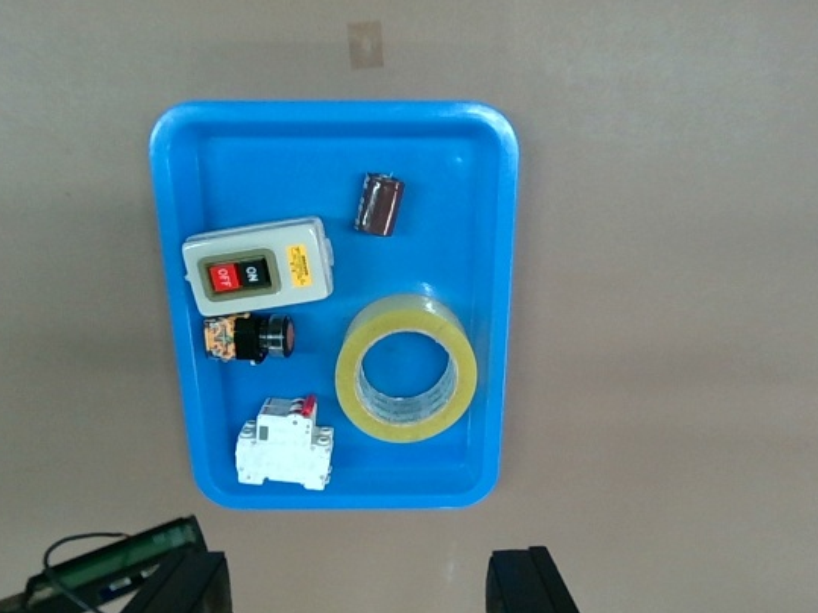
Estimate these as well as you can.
Now determine: the tape or the grey switch box, which is farther from the camera?
the tape
Would a ruler show the short dark cylinder as wider than 10 mm? Write 1 for yes and 0 for no.
1
I'd like the real length of the short dark cylinder, please. I need it in mm. A rough figure will do.
about 44 mm
How far from the camera would you say the short dark cylinder is? I need it in mm. A rough figure will do.
about 435 mm
